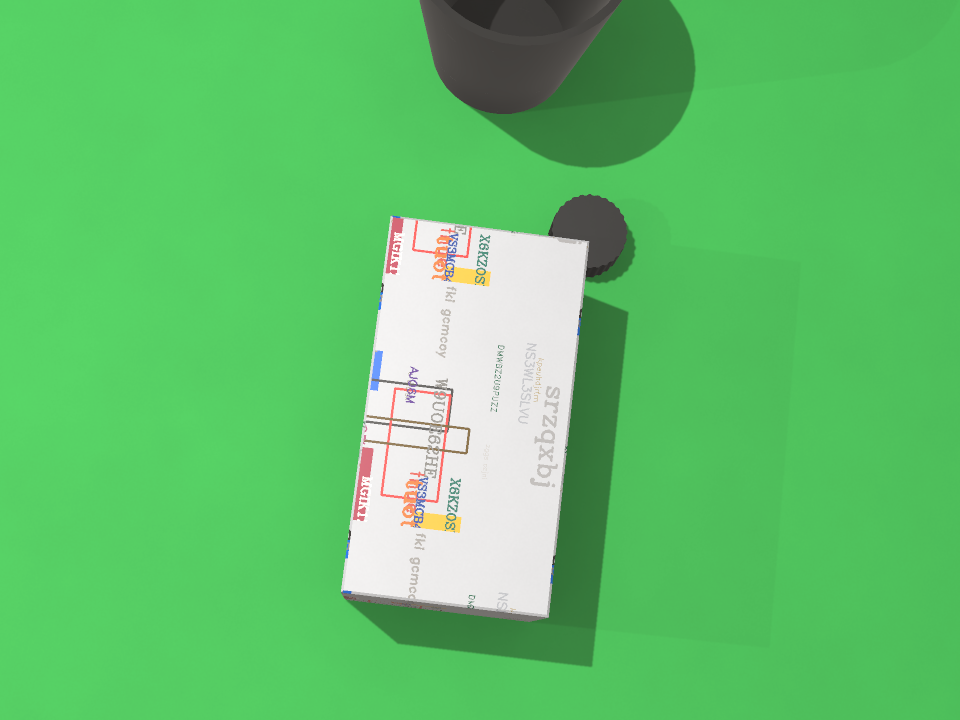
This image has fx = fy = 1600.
* **the box at (466, 421) z-depth (inches):** 20.5
* **the point at (421, 232) to the box at (466, 421) dist (inches):** 2.6
* **measured depth of the cap at (592, 227) (inches):** 23.3
* **Euclidean the point at (498, 14)–the cap at (592, 227) (inches):** 3.7
* **the point at (439, 47) camera depth (inches):** 22.2
* **est. distance the point at (420, 526) to the point at (403, 479) (inches):** 0.6
